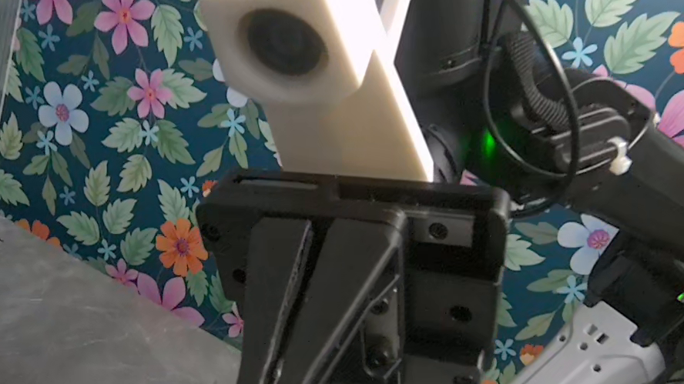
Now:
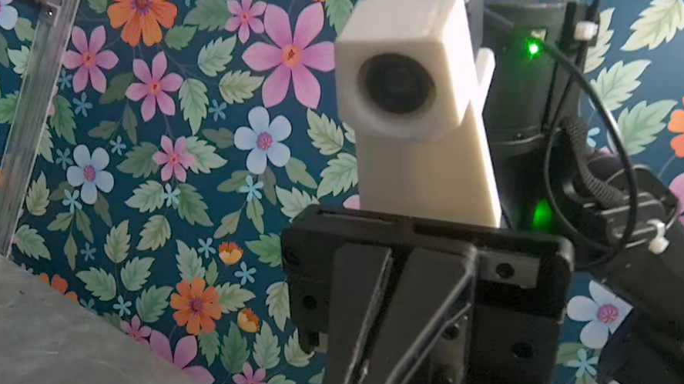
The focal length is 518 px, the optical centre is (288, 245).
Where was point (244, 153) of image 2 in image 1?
[224, 85]
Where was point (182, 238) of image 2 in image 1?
[164, 177]
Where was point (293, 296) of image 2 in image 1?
moved
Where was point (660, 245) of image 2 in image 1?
moved
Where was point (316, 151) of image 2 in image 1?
hidden
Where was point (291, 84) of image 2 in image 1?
hidden
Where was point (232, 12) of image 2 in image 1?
out of view
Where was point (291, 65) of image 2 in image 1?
out of view
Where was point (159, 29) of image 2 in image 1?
out of view
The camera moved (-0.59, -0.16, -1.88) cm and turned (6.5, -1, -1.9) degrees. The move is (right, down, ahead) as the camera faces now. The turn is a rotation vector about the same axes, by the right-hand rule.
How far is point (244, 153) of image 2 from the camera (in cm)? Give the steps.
In image 1: (224, 85)
Lens distortion: small, but non-square pixels can throw off triangulation
Depth ≈ 76.2 cm
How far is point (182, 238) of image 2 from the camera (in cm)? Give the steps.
In image 1: (164, 177)
Lens distortion: small
With the camera's turn undone = (164, 177) rotated by (-6.5, 1, 1.9) degrees = (176, 232)
Shift in x = 176 − 182 = -6 px, too small to triangulate
Depth ≈ 81.1 cm
